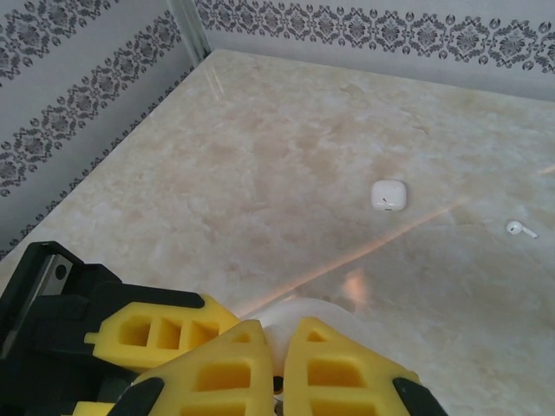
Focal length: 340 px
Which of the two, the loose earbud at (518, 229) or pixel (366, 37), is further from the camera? pixel (366, 37)
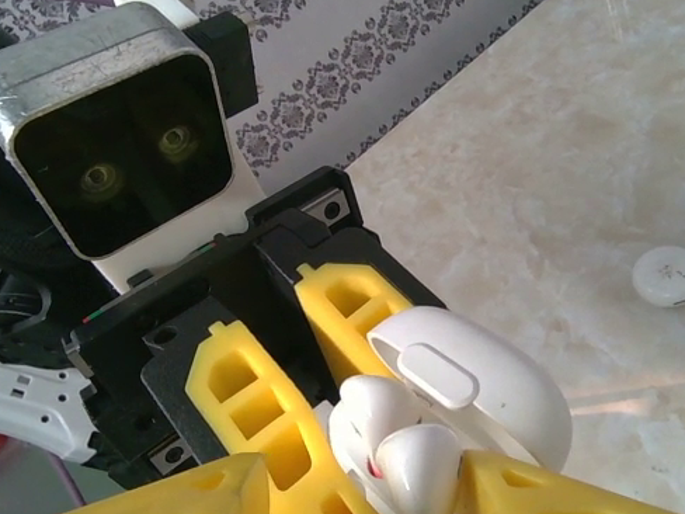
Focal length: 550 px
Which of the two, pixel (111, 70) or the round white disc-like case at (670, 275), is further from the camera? the round white disc-like case at (670, 275)
